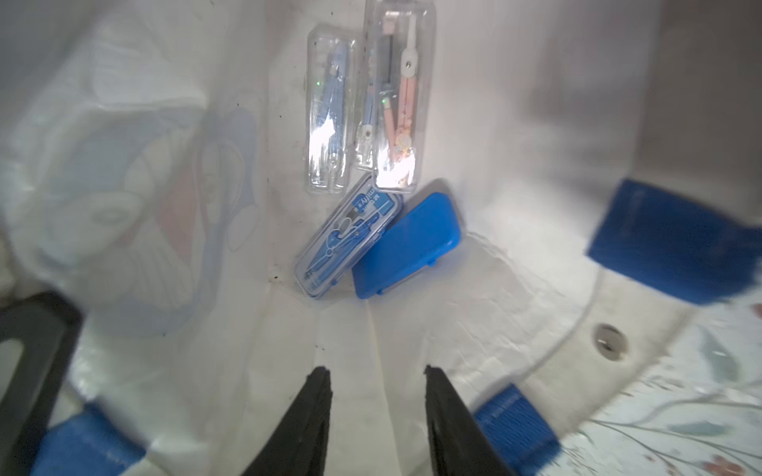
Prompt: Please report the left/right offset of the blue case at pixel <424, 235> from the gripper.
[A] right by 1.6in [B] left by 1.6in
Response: A

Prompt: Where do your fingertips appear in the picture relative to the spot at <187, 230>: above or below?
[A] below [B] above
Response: A

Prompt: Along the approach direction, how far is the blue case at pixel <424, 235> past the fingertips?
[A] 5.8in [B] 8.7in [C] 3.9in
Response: A

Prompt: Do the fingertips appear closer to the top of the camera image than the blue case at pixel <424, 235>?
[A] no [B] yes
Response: A

